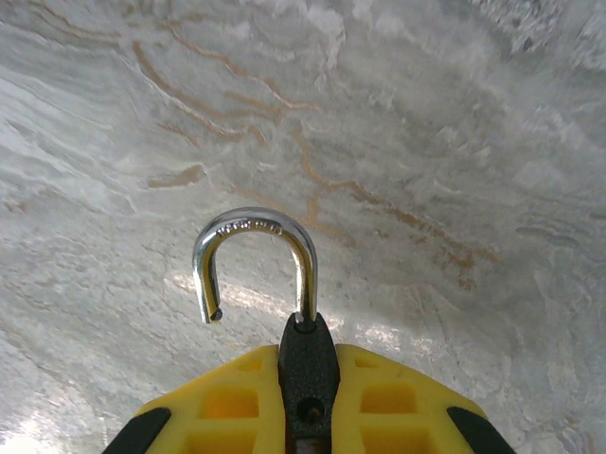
How much farther from the viewer is the spot at (523, 411) than the spot at (283, 226)? A rough figure will do.
Answer:
4 centimetres
What's the as-the-crow-flies distance from the spot at (180, 411) to the spot at (457, 273)? A rough figure will do.
Answer:
9 centimetres
the depth at the spot at (402, 372)? A rough figure will do.
Answer:
8 centimetres
How far does the spot at (231, 337) lie from the point of view of this shot? A rough figure will do.
Answer:
14 centimetres
Who's farther from the camera here, the spot at (180, 411) or the spot at (457, 273)?
Answer:
the spot at (457, 273)
For this image, determine the depth of the spot at (16, 89). A rough figure will do.
Answer:
15 centimetres
Give an estimate of the distance between the spot at (16, 89) and the spot at (231, 337). A rough figure will do.
Answer:
13 centimetres
